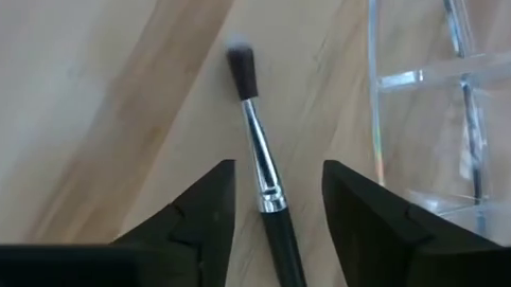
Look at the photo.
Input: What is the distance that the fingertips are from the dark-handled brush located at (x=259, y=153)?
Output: 3.6 centimetres
